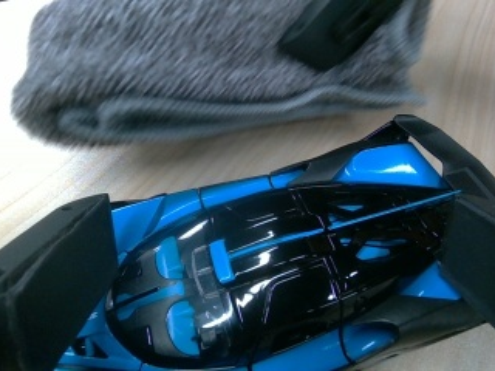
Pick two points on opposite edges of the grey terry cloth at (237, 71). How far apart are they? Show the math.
Physical span: about 14.2 cm
Opposite edges: (25, 71), (406, 71)
Span in the image = 406 - 25 = 381 px
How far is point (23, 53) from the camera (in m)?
0.185
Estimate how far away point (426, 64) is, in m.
0.193
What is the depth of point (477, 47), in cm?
20.6
